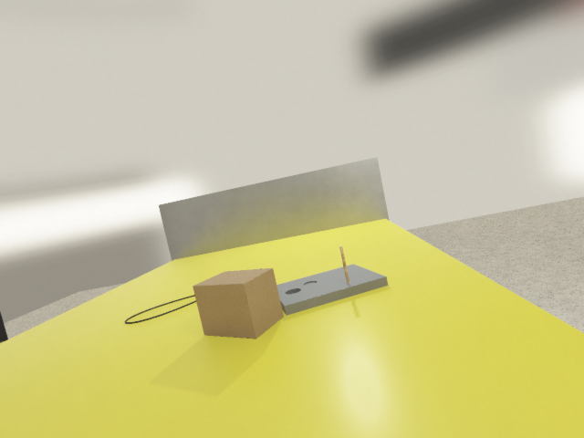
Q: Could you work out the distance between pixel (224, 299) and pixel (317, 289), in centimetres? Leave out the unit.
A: 16.4
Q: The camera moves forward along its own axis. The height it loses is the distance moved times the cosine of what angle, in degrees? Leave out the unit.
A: 86
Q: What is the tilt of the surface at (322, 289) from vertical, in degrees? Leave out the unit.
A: 89
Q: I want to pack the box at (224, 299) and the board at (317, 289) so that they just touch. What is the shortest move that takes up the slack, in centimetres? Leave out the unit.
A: 0.6
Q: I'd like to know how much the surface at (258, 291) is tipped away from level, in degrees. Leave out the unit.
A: 90
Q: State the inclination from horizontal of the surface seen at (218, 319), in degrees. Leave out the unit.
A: 90
